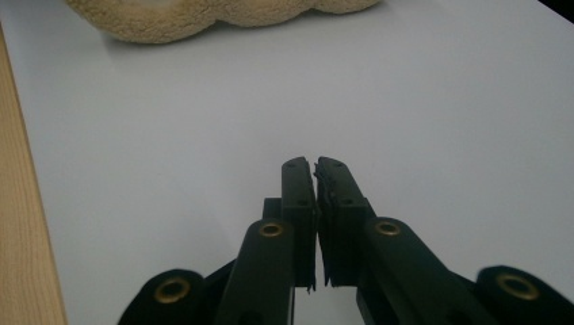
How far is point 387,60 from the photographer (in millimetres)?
259

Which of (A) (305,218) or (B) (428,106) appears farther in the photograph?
(B) (428,106)

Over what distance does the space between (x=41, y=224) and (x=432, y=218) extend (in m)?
0.239

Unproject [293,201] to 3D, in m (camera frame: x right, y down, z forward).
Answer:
(0.002, 0.011, 0.082)

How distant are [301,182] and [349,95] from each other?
15.8 cm

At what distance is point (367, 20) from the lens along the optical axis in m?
0.284

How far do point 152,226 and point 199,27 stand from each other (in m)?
0.163

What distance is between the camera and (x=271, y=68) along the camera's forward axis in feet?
0.777

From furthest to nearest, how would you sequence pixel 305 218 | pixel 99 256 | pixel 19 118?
1. pixel 19 118
2. pixel 99 256
3. pixel 305 218

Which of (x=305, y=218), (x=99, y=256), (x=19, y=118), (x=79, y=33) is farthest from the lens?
(x=79, y=33)

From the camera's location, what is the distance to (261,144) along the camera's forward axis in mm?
200

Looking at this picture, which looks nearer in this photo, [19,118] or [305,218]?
[305,218]

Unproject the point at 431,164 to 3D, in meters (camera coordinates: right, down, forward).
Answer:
(0.102, 0.002, 0.208)

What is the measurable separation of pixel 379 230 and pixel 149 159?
15.9 centimetres

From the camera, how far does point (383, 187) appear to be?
7.66 inches

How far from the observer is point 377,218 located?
0.076m

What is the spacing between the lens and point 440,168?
0.679ft

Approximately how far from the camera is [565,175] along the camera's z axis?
0.711ft

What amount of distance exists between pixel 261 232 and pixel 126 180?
13.8cm

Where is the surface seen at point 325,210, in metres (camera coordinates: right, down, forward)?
(0.011, 0.014, 0.085)

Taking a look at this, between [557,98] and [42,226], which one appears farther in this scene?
[557,98]

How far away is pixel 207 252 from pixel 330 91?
149 millimetres

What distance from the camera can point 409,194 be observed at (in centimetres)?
19.4
